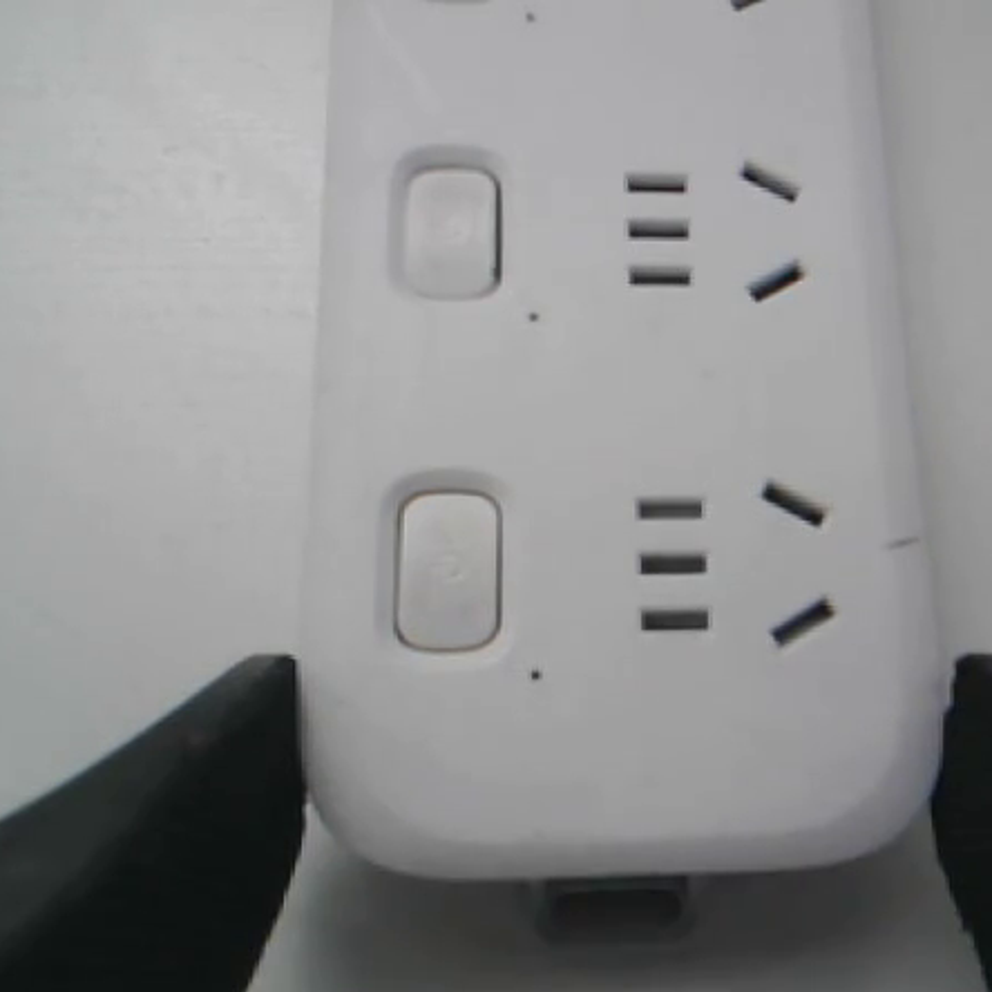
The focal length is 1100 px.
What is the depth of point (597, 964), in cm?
13.9
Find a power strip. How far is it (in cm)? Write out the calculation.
Location: (620, 637)
Edge pixels: (316, 439), (910, 439)
Size in pixels = 910 - 316 = 594 px
Real size: about 7.0 cm
Distance from the camera = focal length * real size / size in pixels = 1100 * 7.0 / 594 = 13.0 cm
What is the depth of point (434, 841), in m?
0.114
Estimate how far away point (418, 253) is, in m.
0.135
